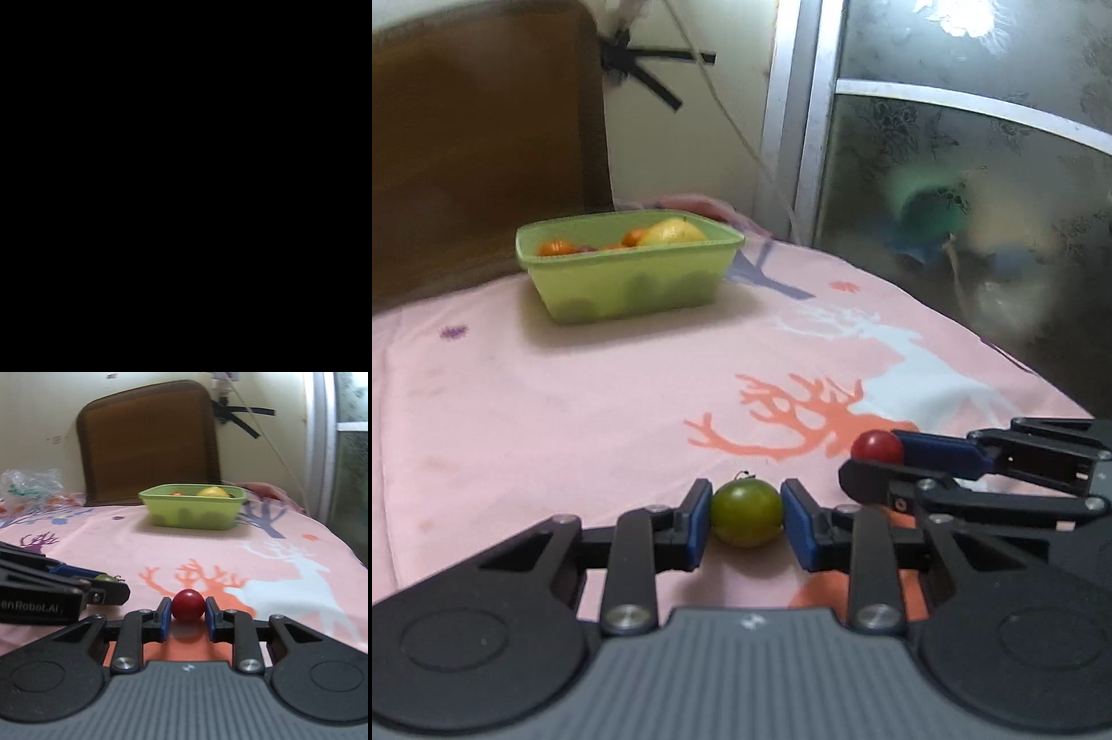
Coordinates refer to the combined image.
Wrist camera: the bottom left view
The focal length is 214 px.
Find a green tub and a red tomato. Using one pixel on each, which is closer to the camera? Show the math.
Green tub: at (192, 511), depth ≈ 31.3 cm
Red tomato: at (188, 605), depth ≈ 13.4 cm
Compare the depths: 13.4 < 31.3
Closer to the camera: red tomato
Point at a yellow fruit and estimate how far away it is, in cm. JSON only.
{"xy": [211, 492], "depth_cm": 32.0}
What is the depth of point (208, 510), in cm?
30.7
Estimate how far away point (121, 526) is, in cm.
34.6
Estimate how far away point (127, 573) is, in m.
0.216
